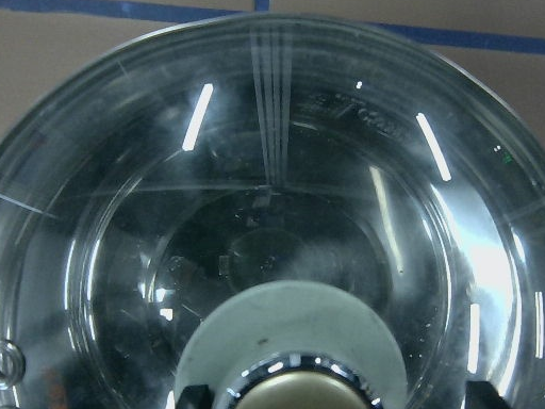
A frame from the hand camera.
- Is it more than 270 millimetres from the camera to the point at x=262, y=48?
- no
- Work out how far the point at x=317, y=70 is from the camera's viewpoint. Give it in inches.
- approximately 7.3 inches
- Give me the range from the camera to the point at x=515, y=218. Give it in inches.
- approximately 7.3 inches
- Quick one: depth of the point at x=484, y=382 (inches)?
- approximately 5.5 inches
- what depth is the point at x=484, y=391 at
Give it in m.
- approximately 0.135 metres
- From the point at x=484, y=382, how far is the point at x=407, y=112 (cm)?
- approximately 10.2 centimetres
